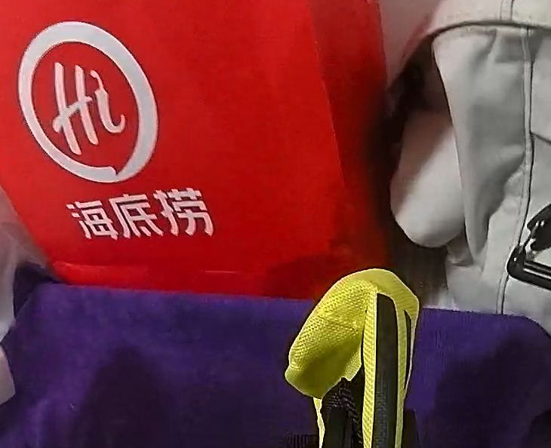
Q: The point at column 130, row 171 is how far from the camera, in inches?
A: 8.6 in
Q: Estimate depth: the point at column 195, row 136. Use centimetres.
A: 19.5 cm
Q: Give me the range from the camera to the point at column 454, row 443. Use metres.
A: 0.175 m
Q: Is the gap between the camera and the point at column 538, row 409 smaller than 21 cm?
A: yes
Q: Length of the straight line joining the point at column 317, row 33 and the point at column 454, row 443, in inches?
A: 7.0 in
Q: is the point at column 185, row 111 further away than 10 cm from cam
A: yes
